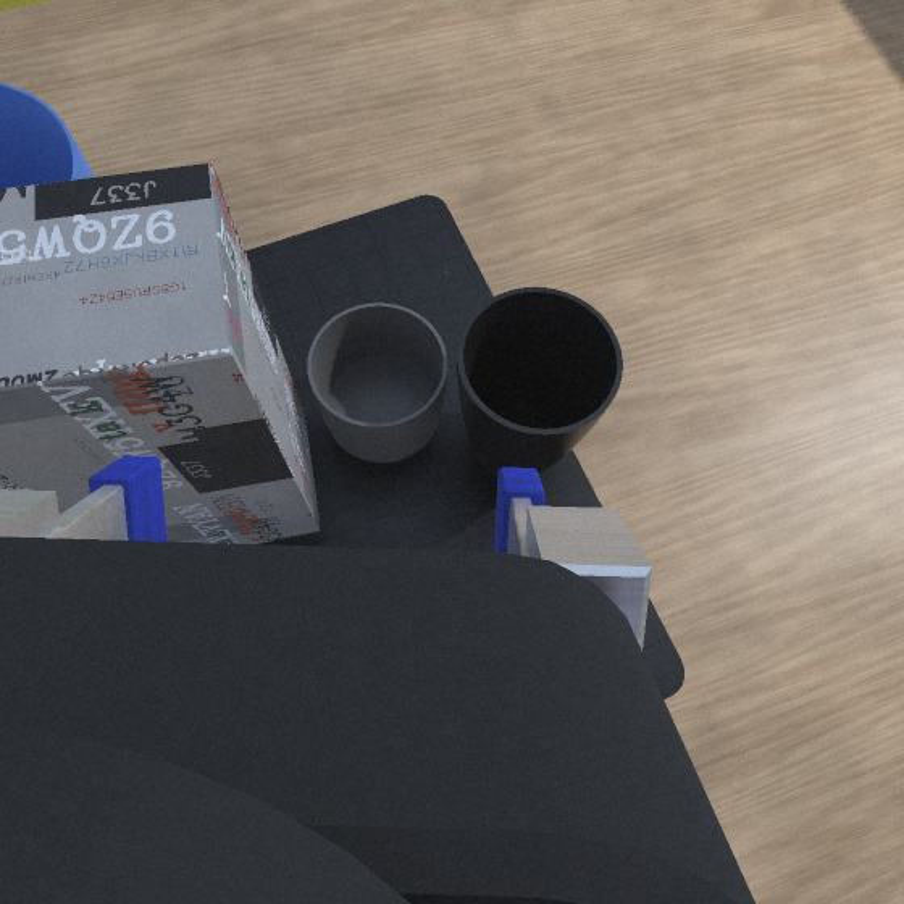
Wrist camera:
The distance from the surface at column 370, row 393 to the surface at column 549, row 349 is 105 mm.
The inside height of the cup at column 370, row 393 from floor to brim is 49 mm.
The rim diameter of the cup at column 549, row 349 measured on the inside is 69 mm.
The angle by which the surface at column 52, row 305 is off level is 0 deg.
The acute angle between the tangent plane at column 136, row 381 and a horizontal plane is 90 deg.
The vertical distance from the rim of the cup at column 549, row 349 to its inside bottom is 91 mm.
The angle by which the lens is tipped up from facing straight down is 21 deg.
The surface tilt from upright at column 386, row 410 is 90 deg.
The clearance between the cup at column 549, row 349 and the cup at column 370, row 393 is 8 mm.
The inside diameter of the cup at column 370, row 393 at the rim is 66 mm.
